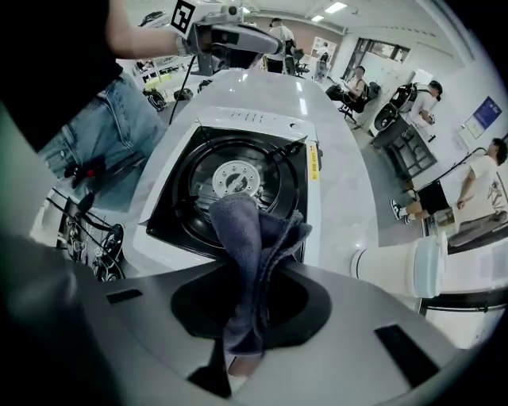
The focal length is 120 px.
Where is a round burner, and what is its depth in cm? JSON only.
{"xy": [236, 178], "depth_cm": 14.5}
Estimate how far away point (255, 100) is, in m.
0.405
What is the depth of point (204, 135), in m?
0.198
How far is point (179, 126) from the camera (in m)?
0.334
